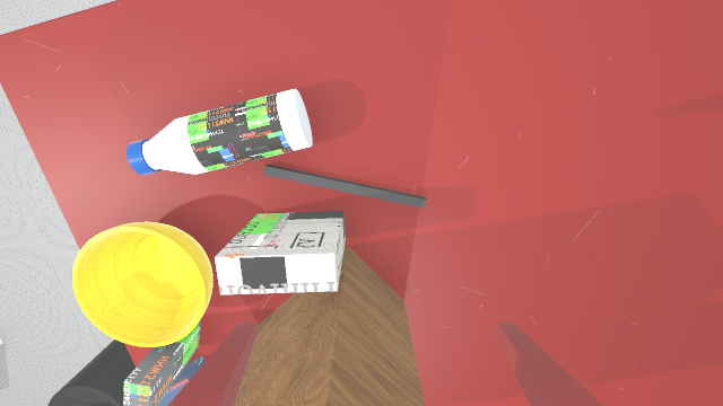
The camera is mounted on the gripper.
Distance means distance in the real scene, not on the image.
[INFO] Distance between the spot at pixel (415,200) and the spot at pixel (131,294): 11.7 in
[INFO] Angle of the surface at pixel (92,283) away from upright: 10 degrees
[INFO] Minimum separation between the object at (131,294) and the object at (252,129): 1.7 in
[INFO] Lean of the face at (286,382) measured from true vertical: 0 degrees
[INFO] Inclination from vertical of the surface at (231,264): 89 degrees
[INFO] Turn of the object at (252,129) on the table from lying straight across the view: 13 degrees
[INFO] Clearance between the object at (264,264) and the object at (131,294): 1.5 in
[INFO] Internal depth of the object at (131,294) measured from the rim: 2.1 in
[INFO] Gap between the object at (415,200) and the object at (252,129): 0.5 in
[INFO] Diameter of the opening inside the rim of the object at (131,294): 4.3 in
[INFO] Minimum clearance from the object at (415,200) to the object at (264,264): 0.8 in
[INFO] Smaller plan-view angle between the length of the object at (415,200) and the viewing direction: 81 degrees
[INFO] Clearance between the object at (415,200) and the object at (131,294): 3.4 in
